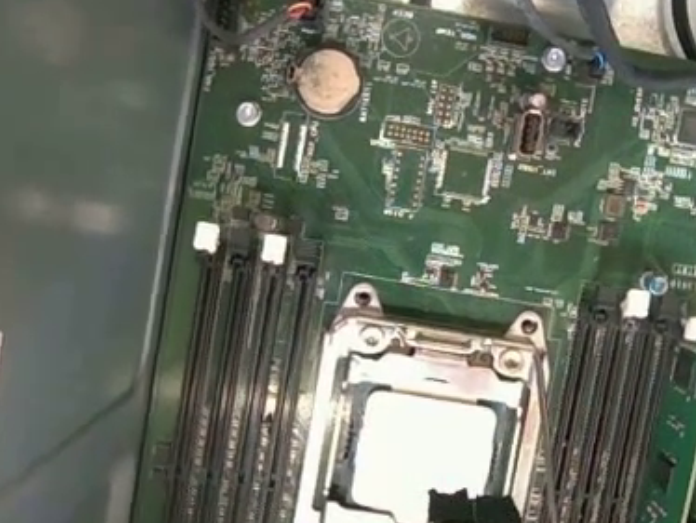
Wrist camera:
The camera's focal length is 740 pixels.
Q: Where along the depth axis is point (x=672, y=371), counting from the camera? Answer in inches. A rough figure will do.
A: 9
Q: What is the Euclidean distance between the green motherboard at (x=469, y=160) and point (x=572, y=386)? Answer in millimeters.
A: 83
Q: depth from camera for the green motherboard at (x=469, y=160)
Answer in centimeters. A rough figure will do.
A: 24
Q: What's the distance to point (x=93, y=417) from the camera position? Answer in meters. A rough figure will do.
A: 0.21
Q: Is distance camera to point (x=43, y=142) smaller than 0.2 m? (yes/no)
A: yes
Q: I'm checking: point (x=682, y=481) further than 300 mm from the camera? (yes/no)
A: no
